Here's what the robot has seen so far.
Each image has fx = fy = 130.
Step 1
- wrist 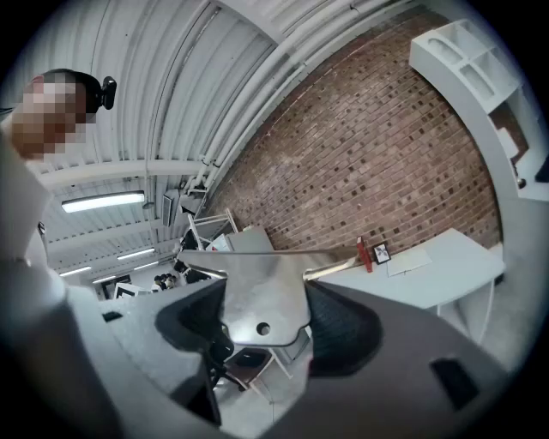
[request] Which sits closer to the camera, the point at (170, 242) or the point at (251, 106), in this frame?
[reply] The point at (251, 106) is the nearer one.
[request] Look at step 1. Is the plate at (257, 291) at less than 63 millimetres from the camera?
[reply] Nope
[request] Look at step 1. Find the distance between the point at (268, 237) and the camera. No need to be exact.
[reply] Somewhere near 1566 millimetres.
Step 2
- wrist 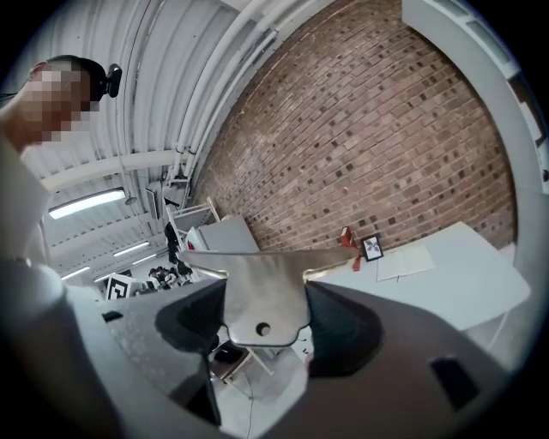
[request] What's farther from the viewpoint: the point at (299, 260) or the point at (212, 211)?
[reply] The point at (212, 211) is further away.
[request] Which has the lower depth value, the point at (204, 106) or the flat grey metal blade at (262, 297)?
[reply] The flat grey metal blade at (262, 297), I think.
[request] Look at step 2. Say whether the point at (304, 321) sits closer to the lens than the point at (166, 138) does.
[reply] Yep
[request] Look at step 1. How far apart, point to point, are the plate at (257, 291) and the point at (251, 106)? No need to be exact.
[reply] It's about 1518 millimetres.
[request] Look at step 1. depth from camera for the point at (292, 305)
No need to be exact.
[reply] 75 millimetres.
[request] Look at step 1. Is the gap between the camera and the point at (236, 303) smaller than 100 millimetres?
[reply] Yep
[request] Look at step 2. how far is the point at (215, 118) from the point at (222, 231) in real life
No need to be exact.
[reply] About 1156 millimetres, straight-line.
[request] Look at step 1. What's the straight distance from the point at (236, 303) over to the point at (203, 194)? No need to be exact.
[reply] Somewhere around 2311 millimetres.
